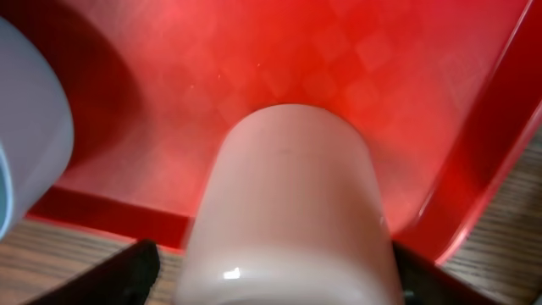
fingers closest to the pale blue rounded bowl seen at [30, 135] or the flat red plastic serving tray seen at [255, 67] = flat red plastic serving tray
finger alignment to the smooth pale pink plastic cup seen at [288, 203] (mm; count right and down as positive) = [6, -28]
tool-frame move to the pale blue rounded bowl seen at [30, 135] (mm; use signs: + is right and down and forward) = [-97, -31, 30]
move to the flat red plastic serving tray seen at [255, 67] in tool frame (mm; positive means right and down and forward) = [-6, -55, 51]
